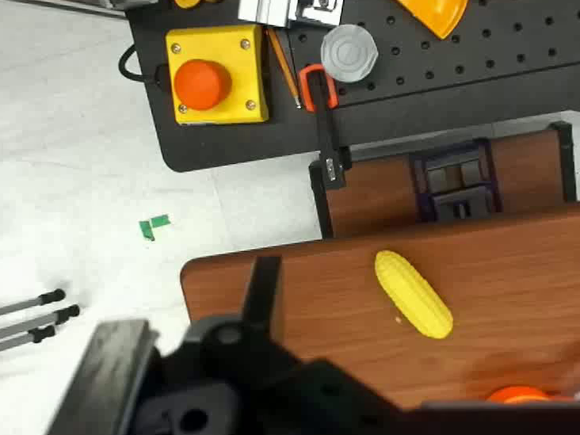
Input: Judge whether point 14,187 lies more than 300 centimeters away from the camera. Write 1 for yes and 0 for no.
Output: 0
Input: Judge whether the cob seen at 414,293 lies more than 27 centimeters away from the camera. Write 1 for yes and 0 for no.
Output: 1
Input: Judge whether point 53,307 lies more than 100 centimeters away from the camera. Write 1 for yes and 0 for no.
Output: 1
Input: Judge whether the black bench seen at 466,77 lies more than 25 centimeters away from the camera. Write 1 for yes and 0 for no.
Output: 1
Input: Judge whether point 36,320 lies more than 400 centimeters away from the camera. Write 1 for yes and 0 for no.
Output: 0
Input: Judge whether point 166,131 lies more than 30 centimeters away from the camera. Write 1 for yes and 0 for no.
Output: 1
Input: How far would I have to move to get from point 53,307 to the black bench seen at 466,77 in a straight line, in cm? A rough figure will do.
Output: 130 centimeters
